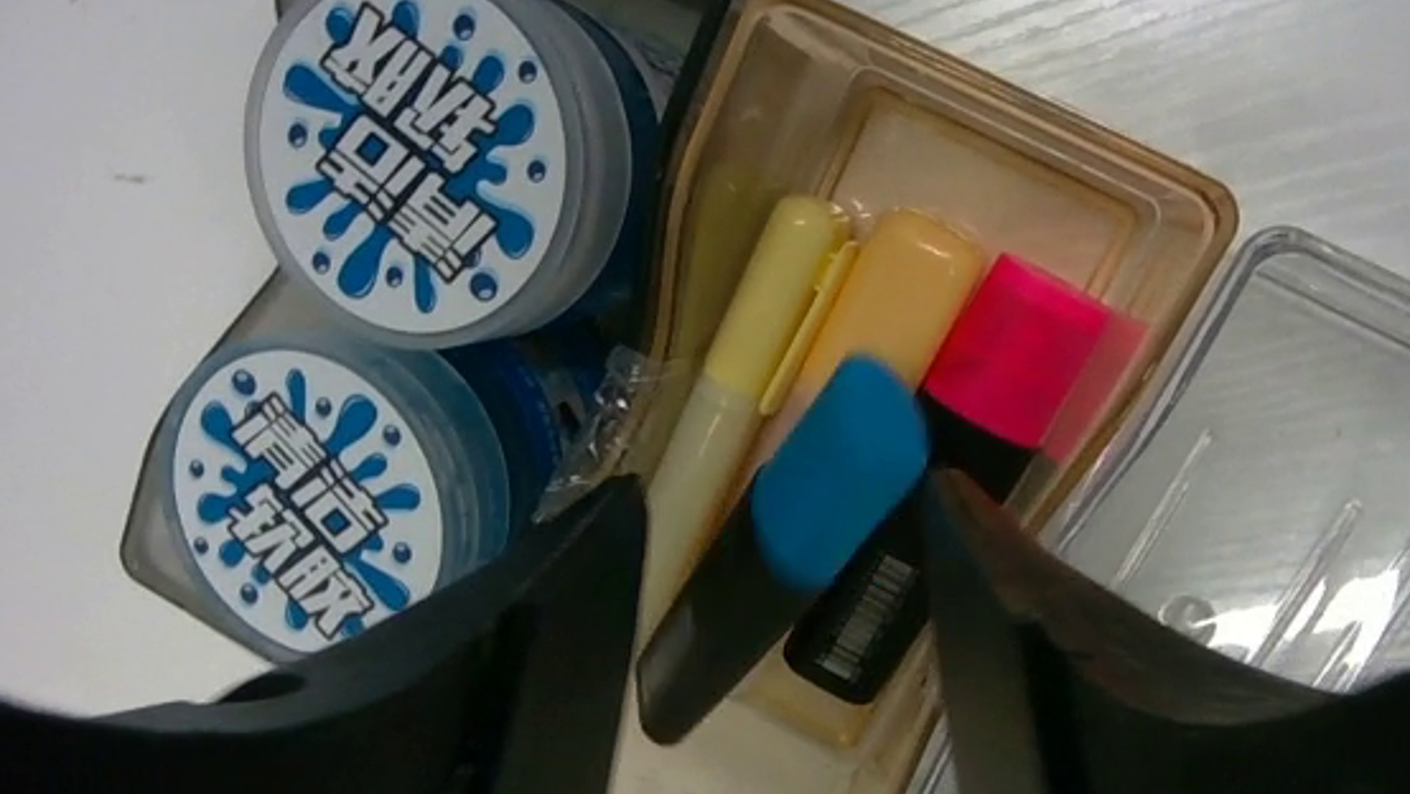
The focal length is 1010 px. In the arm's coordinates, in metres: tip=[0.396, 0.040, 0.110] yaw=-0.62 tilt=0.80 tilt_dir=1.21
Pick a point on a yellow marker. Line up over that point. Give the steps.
Yellow marker: at (790, 286)
Where the gripper would land: (820, 464)
Gap right in the picture ≈ -0.015 m
Gap up in the picture ≈ 0.029 m
Picture right, in the arm's axes = (cos(yaw), sin(yaw)) = (cos(-0.62), sin(-0.62)) = (0.814, -0.581)
Picture up, in the arm's axes = (-sin(yaw), cos(yaw)) = (0.581, 0.814)
Move = gap right × picture right + gap up × picture up = -0.015 × (0.814, -0.581) + 0.029 × (0.581, 0.814) = (0.005, 0.032) m
Goal = tip + move = (0.396, 0.040) + (0.005, 0.032) = (0.401, 0.072) m
Length of the move = √(0.005² + 0.032²) = 0.032 m
Lined up to begin with (within 0.02 m)? 0.032 ≥ 0.02, so no
